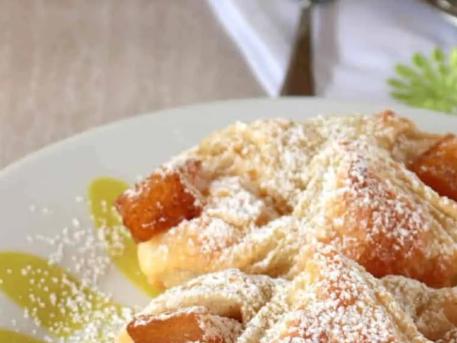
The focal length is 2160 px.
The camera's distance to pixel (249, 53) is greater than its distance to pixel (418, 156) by 9.4 centimetres.
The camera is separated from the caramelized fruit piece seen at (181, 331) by 43.9 centimetres.
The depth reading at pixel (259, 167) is 48.4 centimetres.
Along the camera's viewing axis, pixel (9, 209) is 49.6 centimetres out.
